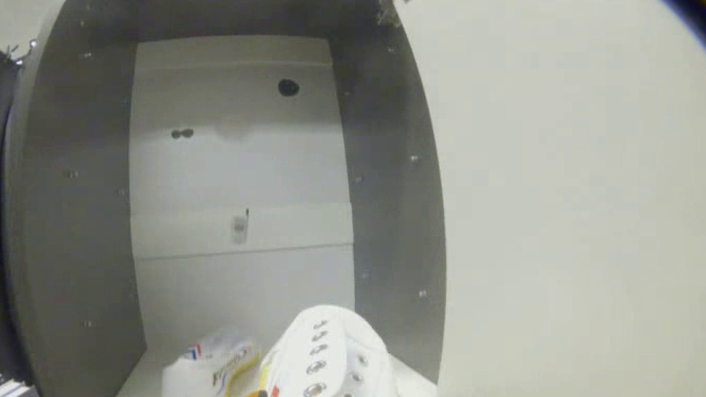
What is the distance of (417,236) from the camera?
0.371 meters

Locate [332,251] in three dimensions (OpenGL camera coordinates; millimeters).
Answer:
(-31, -94, -531)

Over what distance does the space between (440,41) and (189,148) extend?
1.270 feet

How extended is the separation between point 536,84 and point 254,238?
0.431 metres

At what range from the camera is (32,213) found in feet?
0.557

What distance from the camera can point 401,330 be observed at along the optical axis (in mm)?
394

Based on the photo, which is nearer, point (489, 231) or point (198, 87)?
point (489, 231)

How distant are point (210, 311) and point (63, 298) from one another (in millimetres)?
279

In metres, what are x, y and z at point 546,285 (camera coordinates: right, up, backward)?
(0.135, -0.058, -0.200)

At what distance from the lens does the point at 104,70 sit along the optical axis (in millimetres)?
326

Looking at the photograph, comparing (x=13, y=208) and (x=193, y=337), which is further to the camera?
(x=193, y=337)

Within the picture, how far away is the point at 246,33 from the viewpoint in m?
0.536

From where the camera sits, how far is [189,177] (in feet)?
1.533

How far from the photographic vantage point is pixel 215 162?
1.593 feet

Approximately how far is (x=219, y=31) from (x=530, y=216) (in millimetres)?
567

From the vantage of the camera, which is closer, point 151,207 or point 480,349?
point 480,349

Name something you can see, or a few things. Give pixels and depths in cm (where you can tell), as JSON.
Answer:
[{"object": "cabinet door", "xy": [585, 234]}, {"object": "shoe cabinet", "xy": [73, 213], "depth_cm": 24.1}, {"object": "white shoe", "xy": [334, 380]}]

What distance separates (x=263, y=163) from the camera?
0.512 metres
